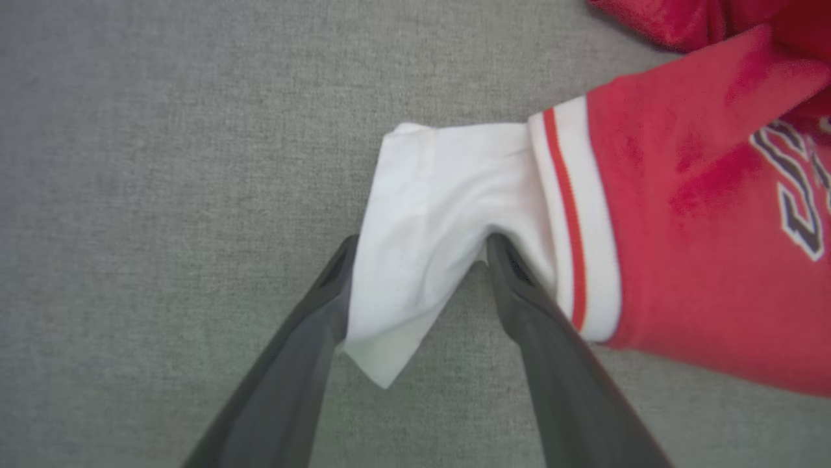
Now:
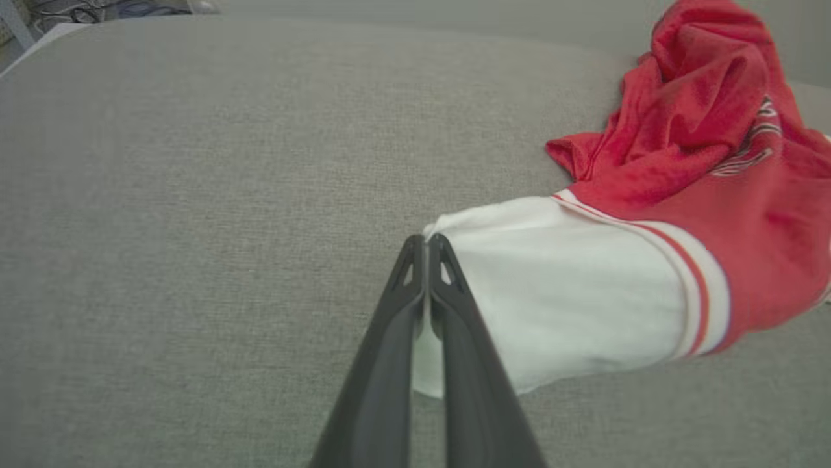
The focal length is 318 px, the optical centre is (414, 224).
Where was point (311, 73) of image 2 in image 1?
out of view
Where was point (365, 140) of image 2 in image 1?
out of view
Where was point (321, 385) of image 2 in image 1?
[415, 108]
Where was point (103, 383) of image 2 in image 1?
[167, 99]
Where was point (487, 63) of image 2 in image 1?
out of view
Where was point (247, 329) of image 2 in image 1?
[324, 47]
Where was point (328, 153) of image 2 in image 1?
out of view
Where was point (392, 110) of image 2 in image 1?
out of view
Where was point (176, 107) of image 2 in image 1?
out of view
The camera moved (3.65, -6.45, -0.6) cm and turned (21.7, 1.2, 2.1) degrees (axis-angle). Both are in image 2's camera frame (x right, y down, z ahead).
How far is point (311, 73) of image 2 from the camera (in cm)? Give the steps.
In image 1: out of view, so can't triangulate
Estimated depth ≈ 23.4 cm
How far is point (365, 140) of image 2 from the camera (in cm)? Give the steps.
In image 1: out of view, so can't triangulate
Estimated depth ≈ 20.2 cm
